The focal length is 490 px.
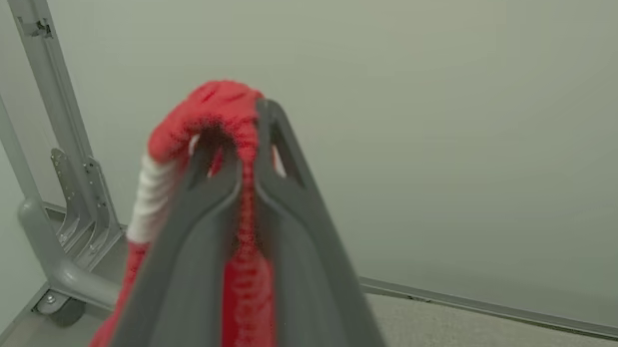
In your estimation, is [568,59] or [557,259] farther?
[557,259]

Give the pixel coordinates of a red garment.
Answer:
(204, 107)

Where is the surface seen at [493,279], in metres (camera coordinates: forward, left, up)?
(0.742, -0.248, -0.141)

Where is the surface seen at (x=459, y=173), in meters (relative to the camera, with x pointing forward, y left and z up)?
(0.656, -0.187, 0.003)

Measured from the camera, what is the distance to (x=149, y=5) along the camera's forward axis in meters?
0.625

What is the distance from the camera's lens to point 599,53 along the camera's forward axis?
0.525m

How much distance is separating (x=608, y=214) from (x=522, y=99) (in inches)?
7.06

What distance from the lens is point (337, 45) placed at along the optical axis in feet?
1.938

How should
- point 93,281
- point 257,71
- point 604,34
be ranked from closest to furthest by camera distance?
point 604,34
point 257,71
point 93,281

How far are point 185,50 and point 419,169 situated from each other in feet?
1.158

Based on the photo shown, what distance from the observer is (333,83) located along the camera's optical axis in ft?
2.045

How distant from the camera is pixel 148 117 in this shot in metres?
0.744

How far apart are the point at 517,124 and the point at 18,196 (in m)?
0.699

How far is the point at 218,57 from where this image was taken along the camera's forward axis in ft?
2.120

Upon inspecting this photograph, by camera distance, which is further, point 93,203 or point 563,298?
point 93,203

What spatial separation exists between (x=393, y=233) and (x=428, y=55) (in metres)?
0.281

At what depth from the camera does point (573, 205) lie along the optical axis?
0.640 m

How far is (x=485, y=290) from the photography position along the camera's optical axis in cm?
76.0
